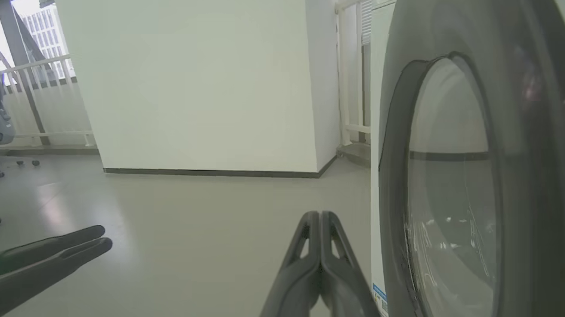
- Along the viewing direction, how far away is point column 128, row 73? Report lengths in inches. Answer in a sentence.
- Seen from the camera, point column 128, row 73 lies at a depth of 80.5 in.
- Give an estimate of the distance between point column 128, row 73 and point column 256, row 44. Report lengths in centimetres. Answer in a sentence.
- From point column 128, row 73 to point column 256, row 44 it is 91.0 cm.
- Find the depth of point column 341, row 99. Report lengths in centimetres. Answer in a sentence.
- Point column 341, row 99 has a depth from the camera of 207.8 cm.
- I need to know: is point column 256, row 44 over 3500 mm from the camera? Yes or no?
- No
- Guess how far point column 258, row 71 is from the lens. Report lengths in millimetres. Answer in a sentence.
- The camera sees point column 258, row 71 at a depth of 1763 mm.
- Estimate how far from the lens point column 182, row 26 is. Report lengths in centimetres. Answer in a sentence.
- From where the picture was taken, point column 182, row 26 is about 183.6 cm away.
